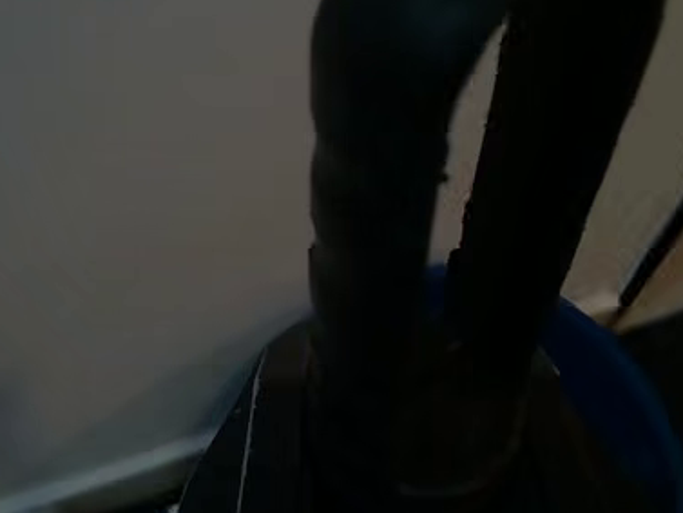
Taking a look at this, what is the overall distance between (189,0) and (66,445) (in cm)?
39.5

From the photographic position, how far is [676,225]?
2.461 ft

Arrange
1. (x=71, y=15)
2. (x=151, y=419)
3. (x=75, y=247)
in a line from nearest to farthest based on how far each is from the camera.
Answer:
(x=71, y=15) → (x=75, y=247) → (x=151, y=419)

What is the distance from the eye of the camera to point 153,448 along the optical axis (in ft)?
2.127

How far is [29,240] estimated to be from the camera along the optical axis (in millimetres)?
407

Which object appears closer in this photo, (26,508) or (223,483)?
(223,483)

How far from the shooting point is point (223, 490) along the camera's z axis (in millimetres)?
71

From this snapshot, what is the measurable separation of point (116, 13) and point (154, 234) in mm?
151

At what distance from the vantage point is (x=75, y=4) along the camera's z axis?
0.315 meters

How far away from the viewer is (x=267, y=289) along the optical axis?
0.528 m

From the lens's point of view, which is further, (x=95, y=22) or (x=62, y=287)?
(x=62, y=287)

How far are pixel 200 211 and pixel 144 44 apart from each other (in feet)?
0.402

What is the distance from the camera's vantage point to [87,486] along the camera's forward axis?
0.638 meters

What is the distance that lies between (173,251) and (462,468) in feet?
1.334

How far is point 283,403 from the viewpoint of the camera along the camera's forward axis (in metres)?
0.079

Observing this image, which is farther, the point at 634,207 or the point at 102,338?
the point at 634,207

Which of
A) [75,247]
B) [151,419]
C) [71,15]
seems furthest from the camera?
[151,419]

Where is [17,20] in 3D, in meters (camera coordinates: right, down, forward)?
(-0.141, -0.103, 0.311)

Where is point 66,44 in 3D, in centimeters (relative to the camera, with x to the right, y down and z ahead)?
(-12.6, -9.7, 32.7)

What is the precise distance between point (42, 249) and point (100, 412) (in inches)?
7.75

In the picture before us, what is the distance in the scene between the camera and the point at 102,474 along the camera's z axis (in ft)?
2.097

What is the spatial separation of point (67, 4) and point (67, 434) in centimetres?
37.2

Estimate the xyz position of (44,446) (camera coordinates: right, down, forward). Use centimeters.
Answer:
(-23.1, 14.7, 57.5)
